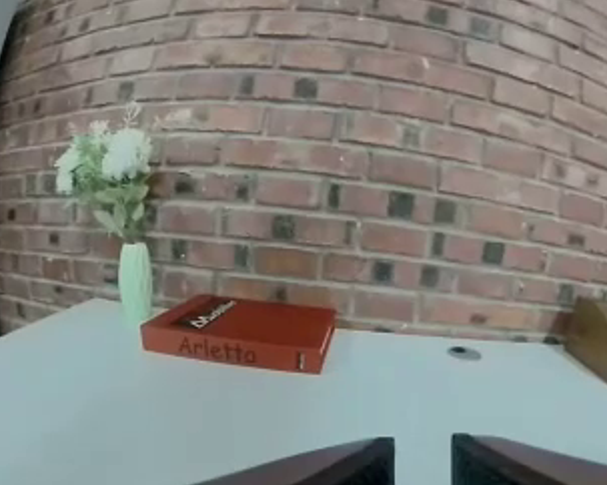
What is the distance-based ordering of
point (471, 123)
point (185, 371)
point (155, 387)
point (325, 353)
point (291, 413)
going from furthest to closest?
1. point (471, 123)
2. point (325, 353)
3. point (185, 371)
4. point (155, 387)
5. point (291, 413)

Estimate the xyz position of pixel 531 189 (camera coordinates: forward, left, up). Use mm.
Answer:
(429, -384, 111)

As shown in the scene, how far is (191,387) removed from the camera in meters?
0.330

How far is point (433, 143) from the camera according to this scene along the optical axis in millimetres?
465

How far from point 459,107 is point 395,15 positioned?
200 millimetres

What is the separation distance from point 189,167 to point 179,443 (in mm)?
439

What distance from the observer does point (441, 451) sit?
0.208 metres

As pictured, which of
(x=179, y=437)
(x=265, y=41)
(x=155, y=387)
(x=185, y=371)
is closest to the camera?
(x=179, y=437)

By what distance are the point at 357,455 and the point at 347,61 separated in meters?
0.551

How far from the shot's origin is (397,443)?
228mm

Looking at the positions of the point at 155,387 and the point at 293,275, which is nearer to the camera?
the point at 155,387

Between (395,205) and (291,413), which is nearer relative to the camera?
(291,413)

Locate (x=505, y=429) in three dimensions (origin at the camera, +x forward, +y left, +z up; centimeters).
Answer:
(22.1, -19.4, -19.2)

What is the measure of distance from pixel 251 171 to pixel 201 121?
0.430 ft

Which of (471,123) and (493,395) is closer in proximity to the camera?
(493,395)

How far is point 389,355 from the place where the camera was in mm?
410

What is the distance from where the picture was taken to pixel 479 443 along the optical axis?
71mm

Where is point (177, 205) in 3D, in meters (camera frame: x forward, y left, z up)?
(0.565, 0.223, 0.067)

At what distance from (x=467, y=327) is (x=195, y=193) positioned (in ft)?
1.758

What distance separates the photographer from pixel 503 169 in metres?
0.440

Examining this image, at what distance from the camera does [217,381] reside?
342mm

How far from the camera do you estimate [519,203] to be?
43.6 cm

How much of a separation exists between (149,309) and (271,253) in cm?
22.8
